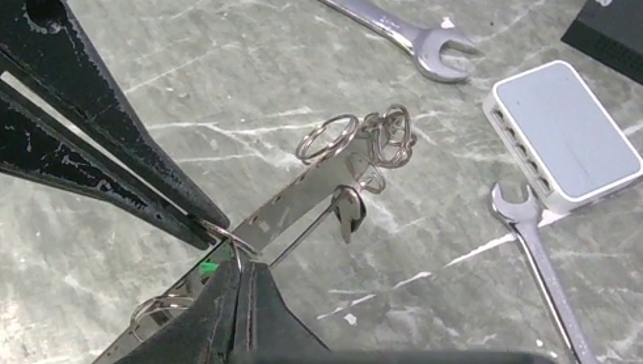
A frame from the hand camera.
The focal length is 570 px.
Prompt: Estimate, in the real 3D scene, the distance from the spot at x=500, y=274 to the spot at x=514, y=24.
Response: 21.7 cm

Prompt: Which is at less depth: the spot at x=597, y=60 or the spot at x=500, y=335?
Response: the spot at x=500, y=335

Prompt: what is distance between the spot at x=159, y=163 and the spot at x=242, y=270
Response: 3.4 cm

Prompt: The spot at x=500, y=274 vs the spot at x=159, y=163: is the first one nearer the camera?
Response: no

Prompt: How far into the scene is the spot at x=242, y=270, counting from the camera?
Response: 13.5 cm

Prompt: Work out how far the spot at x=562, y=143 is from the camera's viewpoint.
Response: 41.7 cm

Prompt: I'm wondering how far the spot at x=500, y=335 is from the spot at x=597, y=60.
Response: 24.6 cm

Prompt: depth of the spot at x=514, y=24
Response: 48.8 cm

